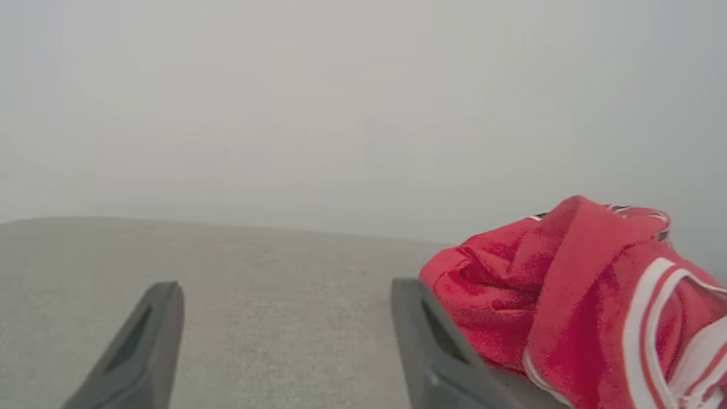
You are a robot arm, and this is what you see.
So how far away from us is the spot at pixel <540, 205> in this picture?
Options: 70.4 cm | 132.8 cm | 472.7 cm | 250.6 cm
70.4 cm
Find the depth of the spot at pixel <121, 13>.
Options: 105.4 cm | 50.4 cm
50.4 cm
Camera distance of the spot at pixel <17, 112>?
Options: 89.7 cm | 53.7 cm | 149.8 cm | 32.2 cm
53.7 cm
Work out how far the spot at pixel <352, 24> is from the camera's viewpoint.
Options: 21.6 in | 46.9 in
21.6 in
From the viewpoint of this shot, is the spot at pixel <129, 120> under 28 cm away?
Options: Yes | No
No
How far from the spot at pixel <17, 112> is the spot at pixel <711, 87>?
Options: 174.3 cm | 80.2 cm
80.2 cm
